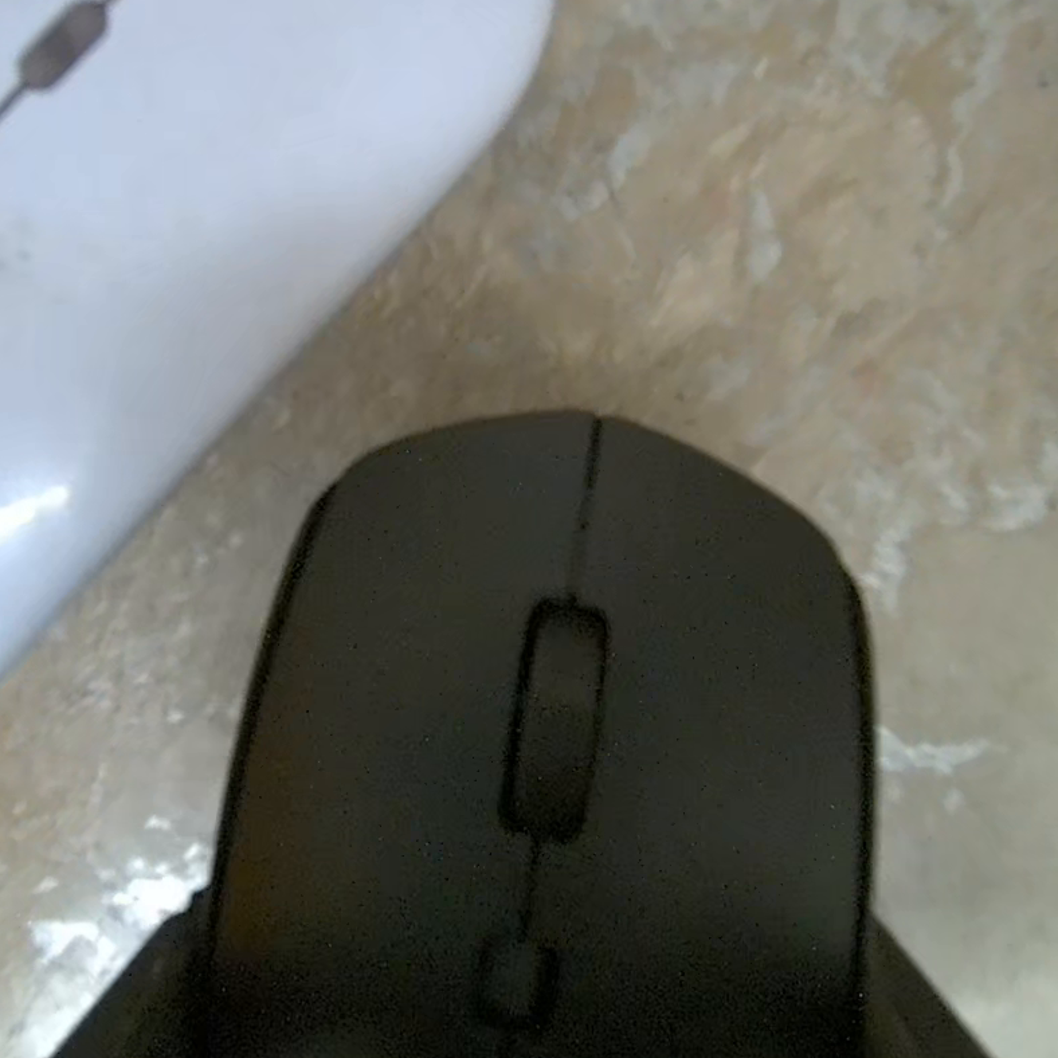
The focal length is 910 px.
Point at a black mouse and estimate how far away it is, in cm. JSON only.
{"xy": [548, 855], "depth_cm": 7.8}
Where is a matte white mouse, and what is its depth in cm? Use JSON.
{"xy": [109, 38], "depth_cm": 7.4}
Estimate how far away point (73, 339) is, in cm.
7.7
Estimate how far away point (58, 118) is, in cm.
7.4
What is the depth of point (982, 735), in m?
0.106
